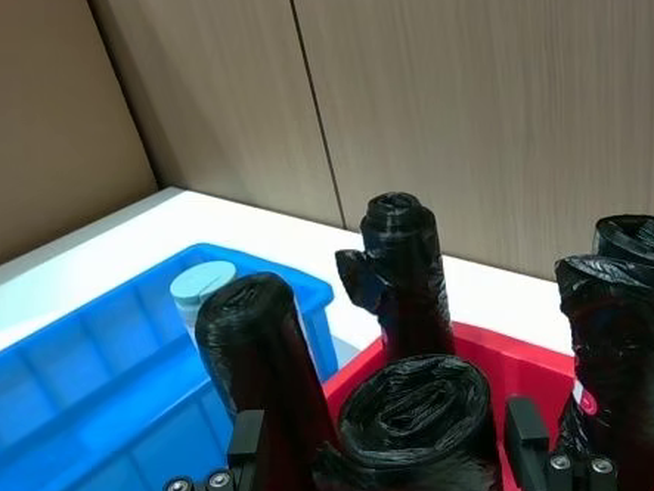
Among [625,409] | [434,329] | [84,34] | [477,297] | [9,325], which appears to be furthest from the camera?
[84,34]

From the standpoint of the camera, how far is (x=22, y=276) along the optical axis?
2.451 ft

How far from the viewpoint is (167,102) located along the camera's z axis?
2.647 ft

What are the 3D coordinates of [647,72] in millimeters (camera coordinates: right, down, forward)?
(202, -109, 349)

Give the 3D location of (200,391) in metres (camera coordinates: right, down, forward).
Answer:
(-0.074, 0.086, 0.348)

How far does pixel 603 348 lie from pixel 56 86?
0.795 m

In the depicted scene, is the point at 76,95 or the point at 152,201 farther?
the point at 152,201

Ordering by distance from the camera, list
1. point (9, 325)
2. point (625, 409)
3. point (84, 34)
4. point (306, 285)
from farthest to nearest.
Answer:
point (84, 34) → point (9, 325) → point (306, 285) → point (625, 409)

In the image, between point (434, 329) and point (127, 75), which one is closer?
point (434, 329)

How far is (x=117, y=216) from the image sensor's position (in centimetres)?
85.9

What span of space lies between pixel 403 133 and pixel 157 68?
0.413m

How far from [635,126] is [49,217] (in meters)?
0.750

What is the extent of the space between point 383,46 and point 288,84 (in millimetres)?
144

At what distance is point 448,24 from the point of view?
1.438 feet

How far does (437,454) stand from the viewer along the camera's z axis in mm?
148

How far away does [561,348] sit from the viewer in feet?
1.343

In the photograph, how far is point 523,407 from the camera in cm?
16.6

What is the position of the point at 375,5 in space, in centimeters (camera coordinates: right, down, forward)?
(4.1, -20.1, 48.1)

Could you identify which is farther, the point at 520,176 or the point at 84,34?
the point at 84,34

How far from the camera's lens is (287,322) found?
0.755 feet

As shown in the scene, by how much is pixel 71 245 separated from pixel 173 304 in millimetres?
360

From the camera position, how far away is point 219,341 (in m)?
0.227

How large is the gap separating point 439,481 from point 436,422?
16mm
